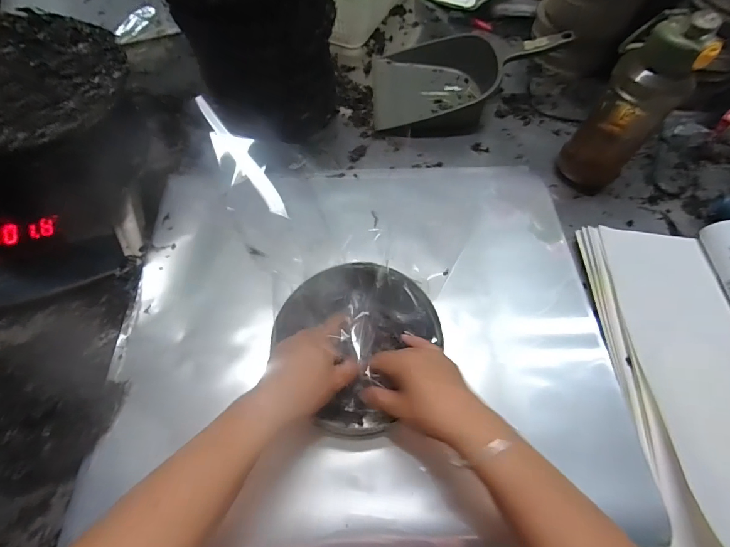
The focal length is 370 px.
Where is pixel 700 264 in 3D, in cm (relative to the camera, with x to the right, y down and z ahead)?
(49.3, -1.3, 54.6)

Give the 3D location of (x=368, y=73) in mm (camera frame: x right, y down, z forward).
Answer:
(8, -407, 753)

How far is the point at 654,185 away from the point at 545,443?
1.548 feet

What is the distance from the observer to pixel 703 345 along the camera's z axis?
52.0 centimetres

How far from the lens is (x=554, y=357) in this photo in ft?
1.543

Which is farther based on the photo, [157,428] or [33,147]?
[157,428]

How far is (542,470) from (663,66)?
50.1 cm

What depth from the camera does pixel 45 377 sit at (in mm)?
419

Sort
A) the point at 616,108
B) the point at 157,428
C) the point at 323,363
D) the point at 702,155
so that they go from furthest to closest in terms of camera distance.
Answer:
the point at 702,155 → the point at 616,108 → the point at 157,428 → the point at 323,363

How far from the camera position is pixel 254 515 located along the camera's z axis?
0.389m

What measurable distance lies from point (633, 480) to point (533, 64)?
2.535 ft

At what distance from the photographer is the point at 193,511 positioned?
0.263 metres

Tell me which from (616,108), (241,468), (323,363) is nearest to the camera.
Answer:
(241,468)

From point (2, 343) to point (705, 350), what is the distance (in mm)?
918

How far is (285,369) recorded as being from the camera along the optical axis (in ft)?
1.131

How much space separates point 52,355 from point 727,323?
861 mm

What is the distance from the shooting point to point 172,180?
1.817 feet

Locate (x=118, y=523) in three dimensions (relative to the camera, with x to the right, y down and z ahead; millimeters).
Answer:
(-161, 164, 243)

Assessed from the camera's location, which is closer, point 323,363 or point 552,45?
point 323,363

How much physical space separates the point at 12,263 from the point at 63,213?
90 mm

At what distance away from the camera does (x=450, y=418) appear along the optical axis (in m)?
0.320

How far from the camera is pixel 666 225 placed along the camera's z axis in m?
0.585

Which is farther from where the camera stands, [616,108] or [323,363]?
[616,108]
